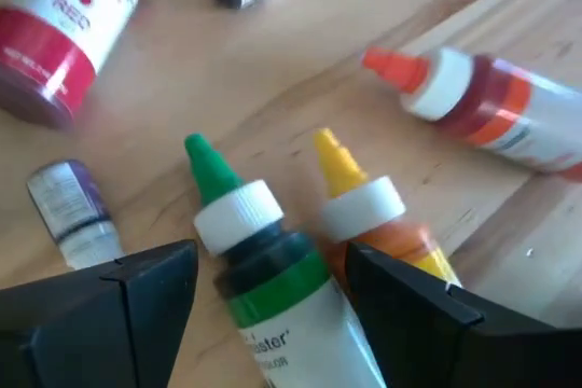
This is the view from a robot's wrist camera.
**To find the small purple vial at (70, 205) in the image after spotting the yellow-tipped bottle at (383, 227), should I look left or right? Format: JSON**
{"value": "left"}

**Would light from a torch held at the yellow-tipped bottle at (383, 227) have to travel left or right across the picture to reach the small purple vial at (70, 205)? Format: JSON**
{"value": "left"}

**To get the large red bottle at (44, 49) centred in the shot as soon as possible, should the camera turn right or left? Format: JSON**
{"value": "left"}

**If the large red bottle at (44, 49) stays put and the green food coloring bottle at (269, 274) is nudged sideways toward it, is the green food coloring bottle at (269, 274) nudged right or left? Format: JSON**
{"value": "left"}

